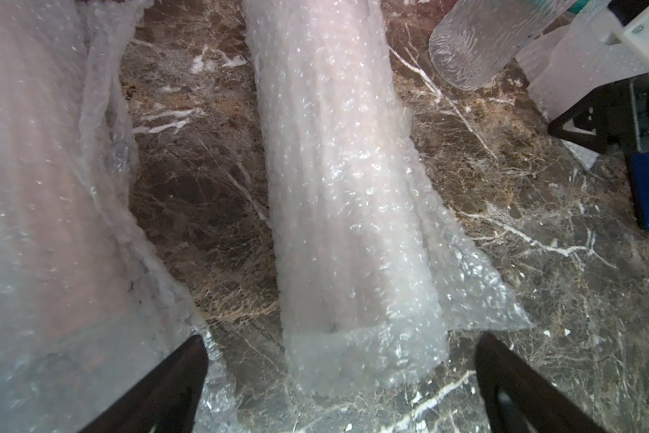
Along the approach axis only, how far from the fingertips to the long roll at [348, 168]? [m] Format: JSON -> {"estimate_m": 0.072}
